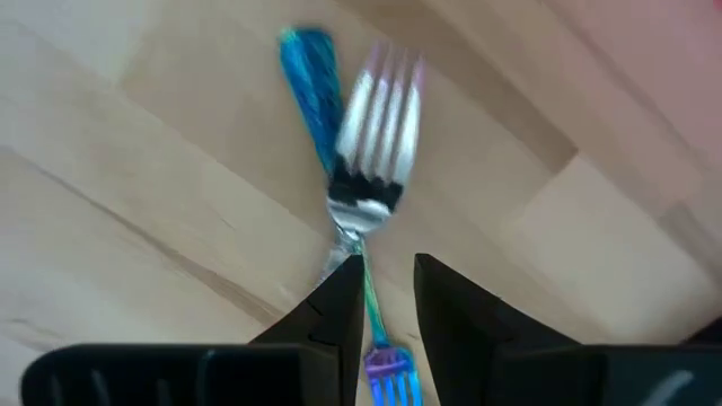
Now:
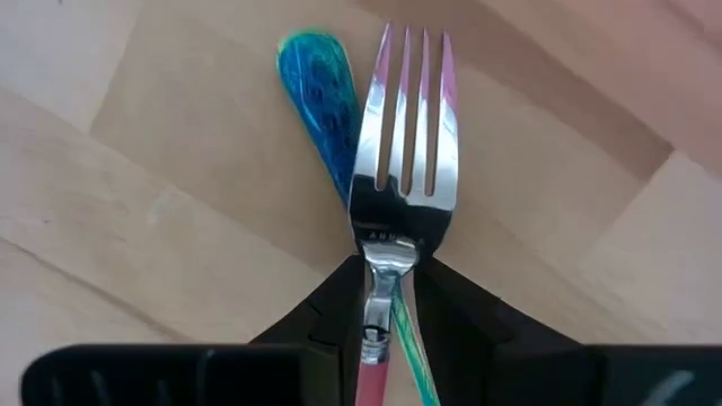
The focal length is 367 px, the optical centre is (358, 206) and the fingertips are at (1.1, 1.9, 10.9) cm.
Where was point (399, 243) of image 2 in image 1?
[363, 210]
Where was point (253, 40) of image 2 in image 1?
[259, 27]
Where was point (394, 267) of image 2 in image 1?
[357, 229]
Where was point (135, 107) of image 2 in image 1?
[159, 71]
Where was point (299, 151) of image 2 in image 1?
[290, 121]
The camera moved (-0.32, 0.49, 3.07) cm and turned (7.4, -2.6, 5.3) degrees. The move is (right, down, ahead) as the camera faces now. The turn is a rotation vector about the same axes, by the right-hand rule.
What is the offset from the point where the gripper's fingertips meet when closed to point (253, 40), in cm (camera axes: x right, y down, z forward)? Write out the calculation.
Same point in image 1: (259, 27)
Lens distortion: small
With the camera's turn undone = (259, 27) rotated by (-7.4, 2.6, -5.3) degrees = (268, 92)
Disparity in y = 92 - 40 = 52 px
Pixels from centre = 92 - 206 = -114 px
Depth = (focal length * move down - pixels from centre * move ahead) / disparity = (367 * 0.49 - (-114) * 3.07) / 52 = (179.83 - (-349.98)) / 52 = 529.81 / 52 = 10.2 cm
Right of the camera = (x - centre x) * depth / focal length = (253 - 358) * 10.2 / 367 = -2.9 cm
Down from the camera = (y - centre y) * depth / focal length = (40 - 206) * 10.2 / 367 = -4.6 cm
From the fingertips = (right, down, depth) - fingertips = (-2.9, -4.6, 10.2) - (1.1, 1.9, 10.9) = (-4.0, -6.5, -0.7) cm
If I closed now, would that point be between the fingertips? no
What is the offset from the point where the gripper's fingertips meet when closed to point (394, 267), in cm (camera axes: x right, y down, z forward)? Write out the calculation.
Same point in image 1: (357, 229)
Lens distortion: small
With the camera's turn undone = (357, 229) rotated by (-7.4, 2.6, -5.3) degrees = (378, 276)
Disparity in x = 378 - 394 = -16 px
Pixels from centre = 378 - 358 = 20 px
Depth = (focal length * move right - pixels from centre * move ahead) / disparity = (367 * (-0.32) - 20 * 3.07) / (-16) = (-117.44 - 61.4) / (-16) = -178.84 / (-16) = 11.2 cm
Right of the camera = (x - centre x) * depth / focal length = (394 - 358) * 11.2 / 367 = 1.1 cm
Down from the camera = (y - centre y) * depth / focal length = (267 - 206) * 11.2 / 367 = 1.9 cm
From the fingertips = (right, down, depth) - fingertips = (1.1, 1.9, 11.2) - (1.1, 1.9, 10.9) = (0.0, 0.0, 0.3) cm
If I closed now, would that point be between the fingertips? yes
